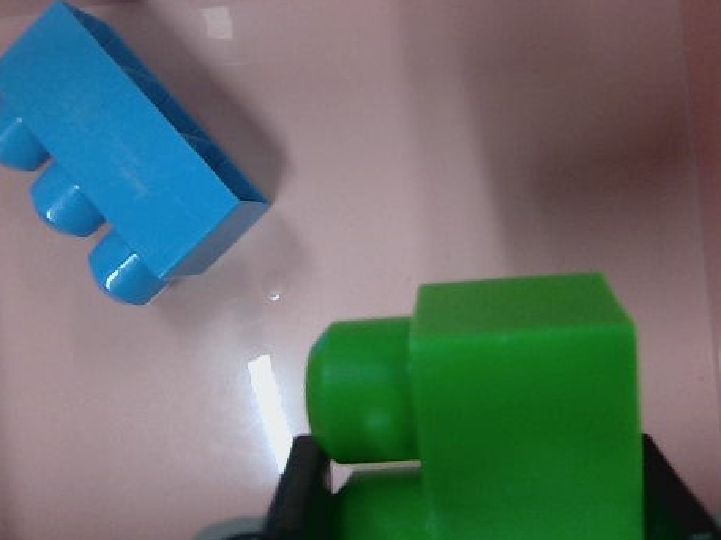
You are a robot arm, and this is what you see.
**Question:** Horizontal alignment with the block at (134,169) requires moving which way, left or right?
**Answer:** left

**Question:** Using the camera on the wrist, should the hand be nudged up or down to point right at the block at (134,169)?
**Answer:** up

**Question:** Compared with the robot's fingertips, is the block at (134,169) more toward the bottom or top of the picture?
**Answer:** top

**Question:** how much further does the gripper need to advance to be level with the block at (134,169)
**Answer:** around 0.085 m

